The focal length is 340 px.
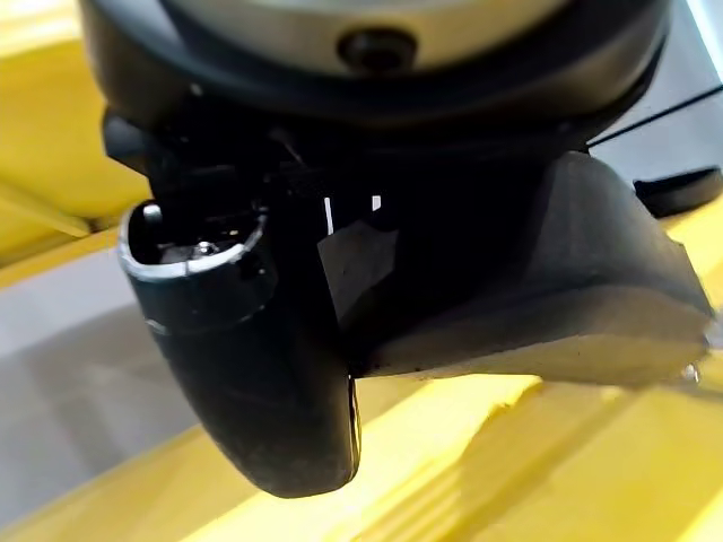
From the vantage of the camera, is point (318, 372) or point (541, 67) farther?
point (318, 372)

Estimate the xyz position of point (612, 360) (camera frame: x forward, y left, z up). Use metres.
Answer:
(0.091, -0.068, -0.021)

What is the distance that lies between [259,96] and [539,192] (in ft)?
0.20

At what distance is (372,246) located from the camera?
0.09 meters

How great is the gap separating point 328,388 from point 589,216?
0.07 metres

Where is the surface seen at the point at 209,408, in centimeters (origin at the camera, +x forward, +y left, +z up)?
(6.5, 2.9, -2.4)

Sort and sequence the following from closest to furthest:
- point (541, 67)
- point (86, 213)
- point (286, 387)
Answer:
point (541, 67), point (286, 387), point (86, 213)

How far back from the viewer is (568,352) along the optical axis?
81 mm

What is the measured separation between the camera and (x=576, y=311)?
2.83 inches

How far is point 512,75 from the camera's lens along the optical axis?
0.05 metres

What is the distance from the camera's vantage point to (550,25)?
0.04m

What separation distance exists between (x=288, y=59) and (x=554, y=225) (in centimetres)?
6.1

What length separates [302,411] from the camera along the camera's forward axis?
0.07 meters

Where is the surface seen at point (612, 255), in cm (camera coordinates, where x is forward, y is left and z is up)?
(7.5, -5.6, 0.6)

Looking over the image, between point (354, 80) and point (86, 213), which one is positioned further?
point (86, 213)

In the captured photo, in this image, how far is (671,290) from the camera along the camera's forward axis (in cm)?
8.2

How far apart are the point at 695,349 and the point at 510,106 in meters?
0.10

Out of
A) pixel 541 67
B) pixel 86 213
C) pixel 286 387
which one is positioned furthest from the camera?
pixel 86 213

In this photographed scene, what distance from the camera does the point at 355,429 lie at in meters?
0.09

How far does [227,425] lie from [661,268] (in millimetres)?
106

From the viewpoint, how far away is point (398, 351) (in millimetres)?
77

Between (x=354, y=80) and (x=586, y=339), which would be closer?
(x=354, y=80)

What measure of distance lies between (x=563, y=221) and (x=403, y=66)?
0.05 m
